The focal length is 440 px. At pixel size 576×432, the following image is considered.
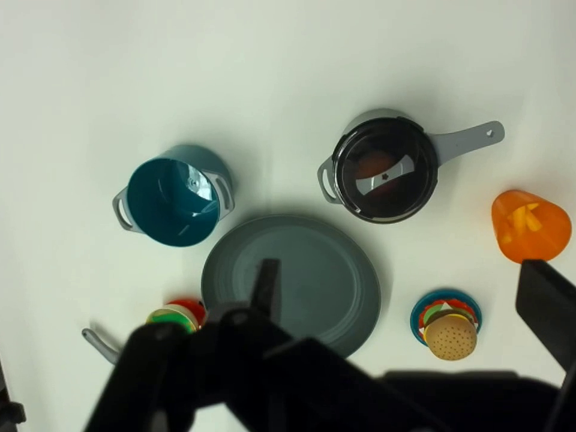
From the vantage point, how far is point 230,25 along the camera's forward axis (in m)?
0.53

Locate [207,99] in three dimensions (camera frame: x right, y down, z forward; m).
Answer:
(-0.101, -0.147, 0.563)

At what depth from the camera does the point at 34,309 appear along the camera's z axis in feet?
2.44

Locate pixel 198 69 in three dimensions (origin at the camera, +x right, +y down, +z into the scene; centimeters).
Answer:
(-11.0, -18.1, 55.0)

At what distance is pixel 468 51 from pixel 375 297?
0.34 m

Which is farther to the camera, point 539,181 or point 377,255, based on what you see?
point 377,255

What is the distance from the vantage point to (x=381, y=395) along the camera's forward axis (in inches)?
3.10

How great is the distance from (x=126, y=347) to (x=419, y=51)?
49.2cm

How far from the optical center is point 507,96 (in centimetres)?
50.4

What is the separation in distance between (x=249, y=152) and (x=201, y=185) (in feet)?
0.28

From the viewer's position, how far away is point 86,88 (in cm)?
58.2

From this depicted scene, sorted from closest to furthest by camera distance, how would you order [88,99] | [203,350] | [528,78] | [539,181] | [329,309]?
[203,350]
[528,78]
[539,181]
[88,99]
[329,309]

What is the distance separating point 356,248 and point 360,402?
522 millimetres

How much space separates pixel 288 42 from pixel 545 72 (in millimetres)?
298

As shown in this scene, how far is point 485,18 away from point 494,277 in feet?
1.09

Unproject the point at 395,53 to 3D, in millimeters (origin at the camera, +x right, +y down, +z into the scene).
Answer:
(126, -189, 507)

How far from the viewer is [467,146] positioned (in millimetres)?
512

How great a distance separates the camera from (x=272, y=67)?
53.6 centimetres

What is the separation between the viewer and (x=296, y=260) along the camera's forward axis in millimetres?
624

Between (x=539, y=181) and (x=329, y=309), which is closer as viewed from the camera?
(x=539, y=181)

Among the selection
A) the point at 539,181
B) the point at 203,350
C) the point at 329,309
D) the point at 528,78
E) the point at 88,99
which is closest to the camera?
the point at 203,350

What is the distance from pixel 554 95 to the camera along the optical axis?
1.624 feet

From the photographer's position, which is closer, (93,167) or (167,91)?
(167,91)
